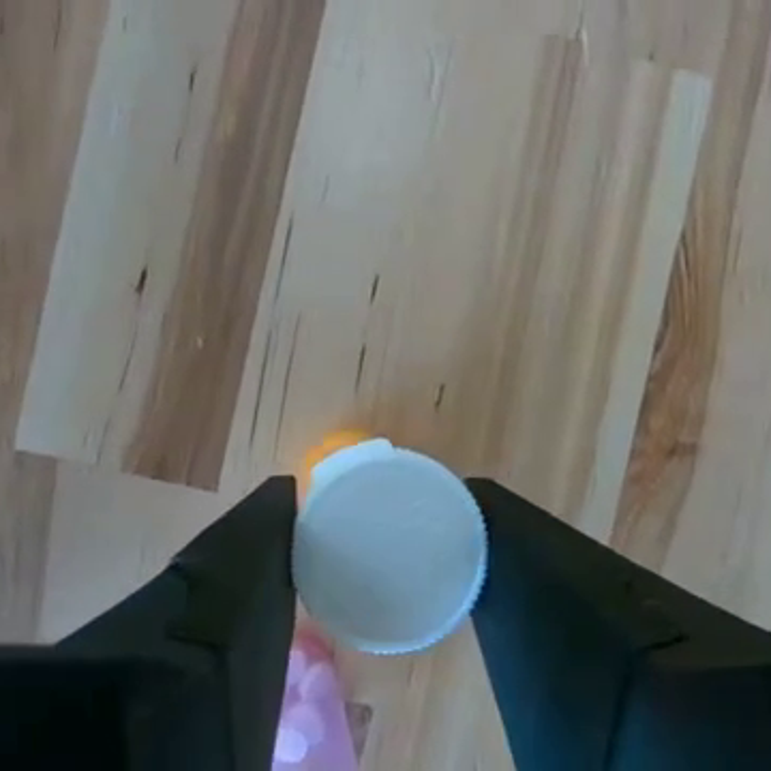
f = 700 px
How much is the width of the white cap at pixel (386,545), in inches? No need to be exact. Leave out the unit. 1
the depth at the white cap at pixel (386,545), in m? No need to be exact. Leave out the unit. 0.09
